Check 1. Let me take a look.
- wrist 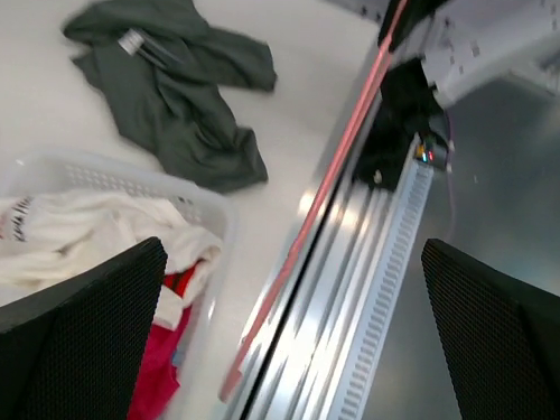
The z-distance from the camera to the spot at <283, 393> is 53.4 cm.
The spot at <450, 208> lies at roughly 65.9 cm from the camera.
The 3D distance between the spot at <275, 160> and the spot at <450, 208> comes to 27.9 cm.
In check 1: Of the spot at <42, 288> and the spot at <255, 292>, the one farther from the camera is the spot at <255, 292>.
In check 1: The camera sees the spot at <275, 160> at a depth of 65.3 cm.
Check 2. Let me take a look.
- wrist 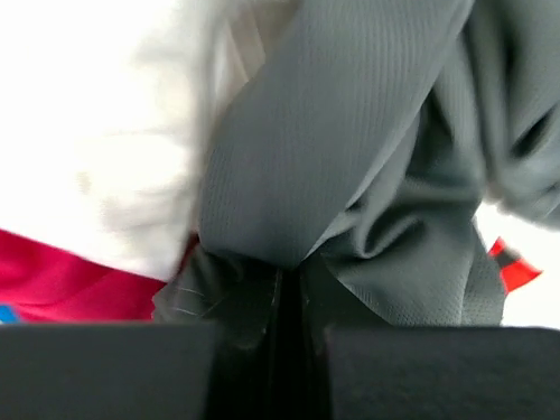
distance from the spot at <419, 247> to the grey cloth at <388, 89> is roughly 5.5 cm
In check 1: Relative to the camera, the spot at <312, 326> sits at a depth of 56.8 cm.
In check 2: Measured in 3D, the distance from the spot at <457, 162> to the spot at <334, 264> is 5.3 cm.
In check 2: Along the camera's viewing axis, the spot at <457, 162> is 13.8 cm out.
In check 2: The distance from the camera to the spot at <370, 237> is 13.1 cm.
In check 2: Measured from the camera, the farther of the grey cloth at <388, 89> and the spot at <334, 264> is the spot at <334, 264>.
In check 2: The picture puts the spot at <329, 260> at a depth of 12.6 cm.
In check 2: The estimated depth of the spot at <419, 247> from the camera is 13.6 cm.
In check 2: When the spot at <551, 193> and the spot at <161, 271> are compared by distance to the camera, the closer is the spot at <161, 271>.
